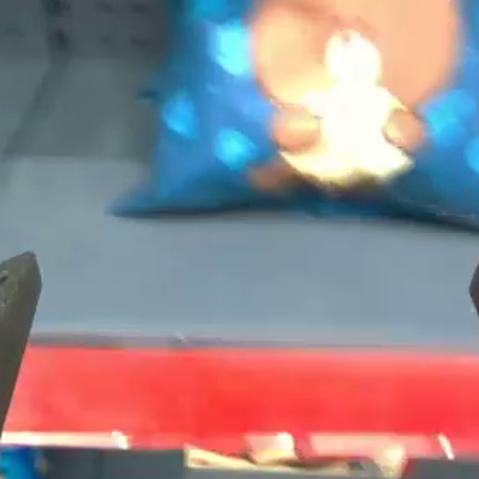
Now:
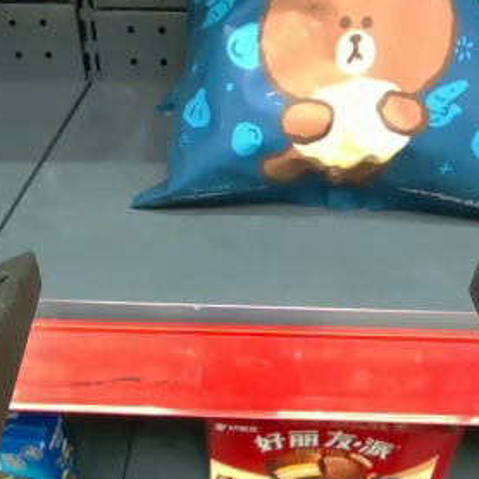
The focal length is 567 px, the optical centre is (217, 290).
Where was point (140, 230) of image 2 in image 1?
[119, 239]
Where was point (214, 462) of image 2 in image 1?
[190, 447]
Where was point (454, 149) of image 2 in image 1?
[447, 160]
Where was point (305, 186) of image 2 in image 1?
[294, 196]
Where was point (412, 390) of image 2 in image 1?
[402, 418]
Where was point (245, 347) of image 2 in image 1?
[232, 377]
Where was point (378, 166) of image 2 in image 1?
[369, 177]
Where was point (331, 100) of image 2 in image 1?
[322, 109]
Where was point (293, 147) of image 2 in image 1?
[282, 157]
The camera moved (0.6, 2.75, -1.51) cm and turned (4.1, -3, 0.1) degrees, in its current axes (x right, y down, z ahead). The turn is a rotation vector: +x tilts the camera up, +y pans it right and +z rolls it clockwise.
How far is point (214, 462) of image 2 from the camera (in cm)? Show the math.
Match in image 1: (190, 447)
Lens distortion: small
Without the rotation = (190, 447) rotated by (-4.1, 3, -0.1) degrees = (220, 491)
Shift in y = 491 − 462 = 29 px
Pixels from centre = 491 − 290 = 201 px
Depth = (focal length × move down − pixels from centre × move ahead) ÷ shift = (567 × 2.75 − 201 × (-1.51)) ÷ 29 = (1559.25 − (-303.51)) ÷ 29 = 1862.76 ÷ 29 = 64.2 cm
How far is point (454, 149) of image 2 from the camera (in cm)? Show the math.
Match in image 1: (447, 160)
Lens distortion: small
Without the rotation = (447, 160) rotated by (-4.1, 3, -0.1) degrees = (479, 199)
Shift in y = 199 − 149 = 50 px
Pixels from centre = 199 − 290 = -91 px
Depth = (focal length × move down − pixels from centre × move ahead) ÷ shift = (567 × 2.75 − (-91) × (-1.51)) ÷ 50 = (1559.25 − 137.41) ÷ 50 = 1421.84 ÷ 50 = 28.4 cm
